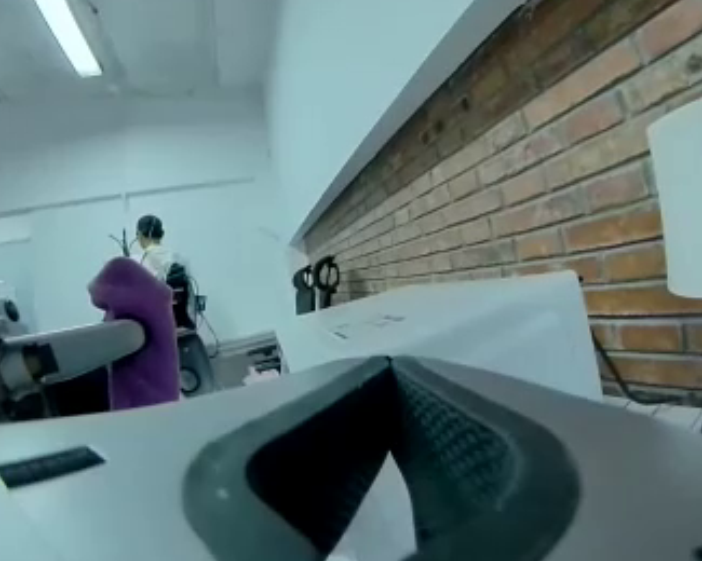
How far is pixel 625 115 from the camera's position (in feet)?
1.07

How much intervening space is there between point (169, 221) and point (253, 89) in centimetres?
158.2

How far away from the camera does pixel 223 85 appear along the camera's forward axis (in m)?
2.81

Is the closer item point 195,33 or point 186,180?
point 195,33

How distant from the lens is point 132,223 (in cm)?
273.7

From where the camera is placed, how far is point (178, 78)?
8.381ft

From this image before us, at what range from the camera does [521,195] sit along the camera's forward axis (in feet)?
1.86

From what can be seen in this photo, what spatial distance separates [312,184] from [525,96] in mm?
1262

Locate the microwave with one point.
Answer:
(443, 316)

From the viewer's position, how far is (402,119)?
2.645 feet

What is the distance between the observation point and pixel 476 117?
61.6 centimetres

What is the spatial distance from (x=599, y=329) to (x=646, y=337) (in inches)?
3.42

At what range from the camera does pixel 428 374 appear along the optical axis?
0.338ft

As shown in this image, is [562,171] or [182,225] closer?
[562,171]

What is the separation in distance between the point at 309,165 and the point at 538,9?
4.363 ft

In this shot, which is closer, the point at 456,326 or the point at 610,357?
the point at 456,326

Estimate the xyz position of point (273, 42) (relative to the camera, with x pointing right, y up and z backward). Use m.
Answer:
(-0.648, 1.776, -2.042)

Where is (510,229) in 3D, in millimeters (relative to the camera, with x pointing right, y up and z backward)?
(330, 96, -621)
